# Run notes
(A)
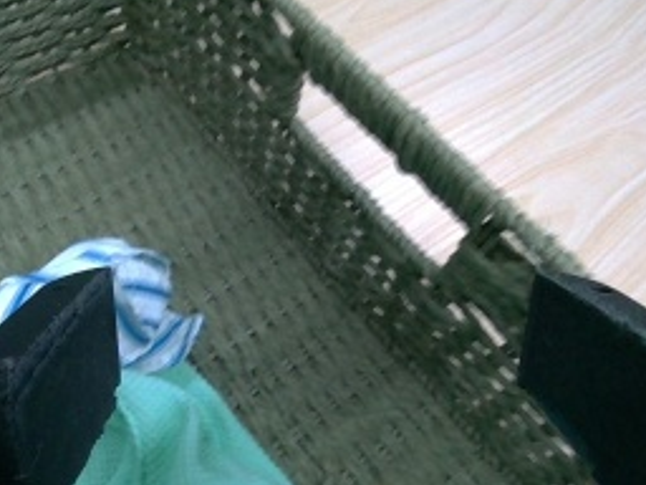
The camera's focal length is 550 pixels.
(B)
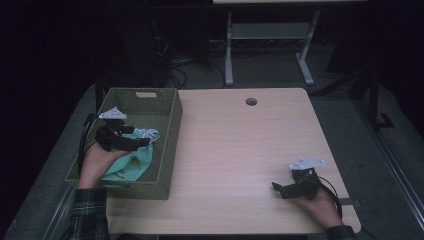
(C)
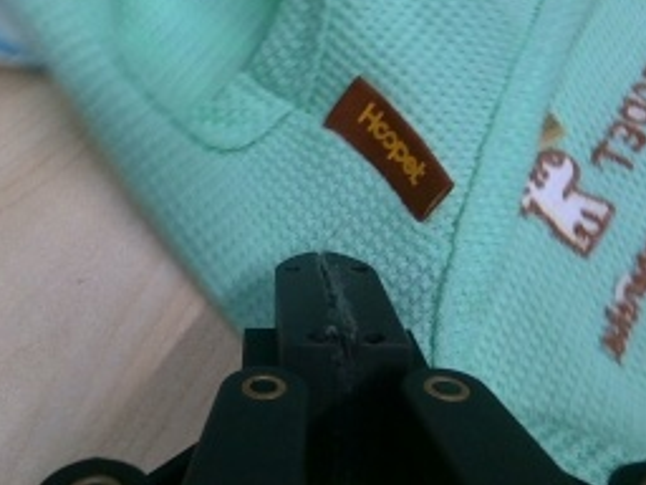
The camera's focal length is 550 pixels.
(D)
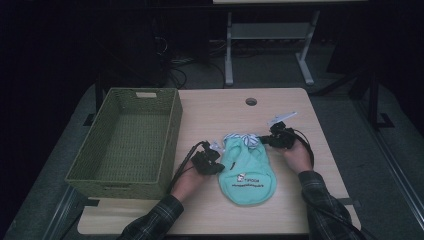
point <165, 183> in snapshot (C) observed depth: 9.6 cm.
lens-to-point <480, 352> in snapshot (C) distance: 9.9 cm.
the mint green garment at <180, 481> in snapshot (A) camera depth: 16.4 cm.
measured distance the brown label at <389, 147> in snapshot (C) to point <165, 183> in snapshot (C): 4.1 cm.
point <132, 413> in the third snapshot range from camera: 10.2 cm.
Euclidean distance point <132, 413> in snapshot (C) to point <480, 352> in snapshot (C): 6.6 cm.
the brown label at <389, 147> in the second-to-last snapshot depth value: 10.3 cm.
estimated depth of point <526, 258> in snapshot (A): 15.7 cm.
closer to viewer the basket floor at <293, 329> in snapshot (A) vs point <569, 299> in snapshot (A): Point <569, 299> in snapshot (A).
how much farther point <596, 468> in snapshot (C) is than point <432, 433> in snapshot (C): 3.2 cm.
